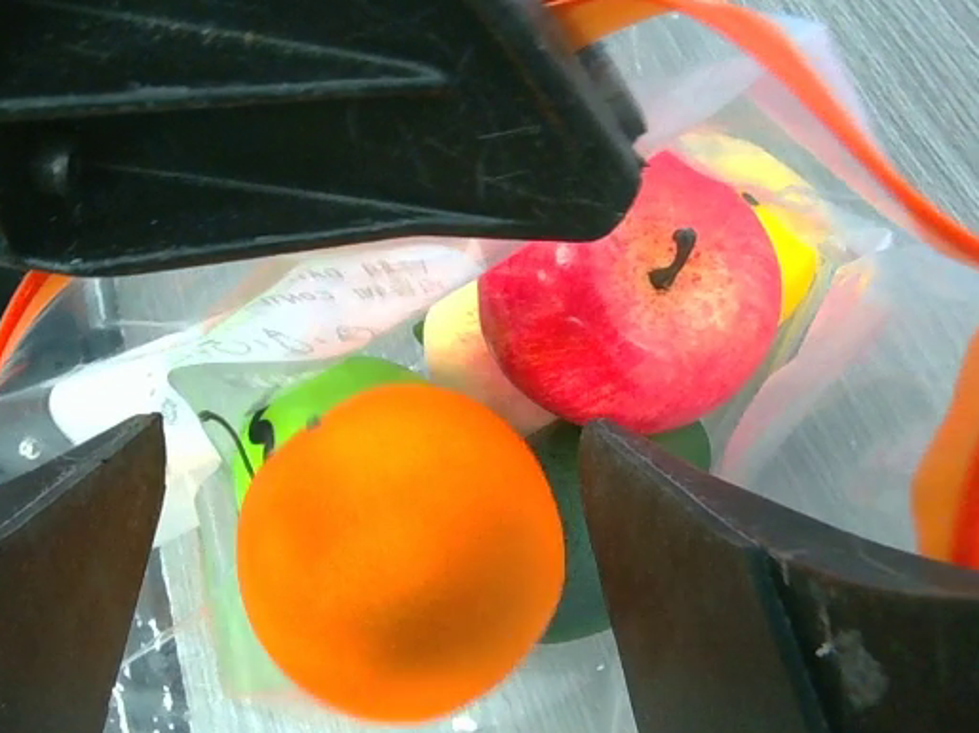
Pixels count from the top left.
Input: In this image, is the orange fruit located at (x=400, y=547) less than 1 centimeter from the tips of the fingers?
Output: Nope.
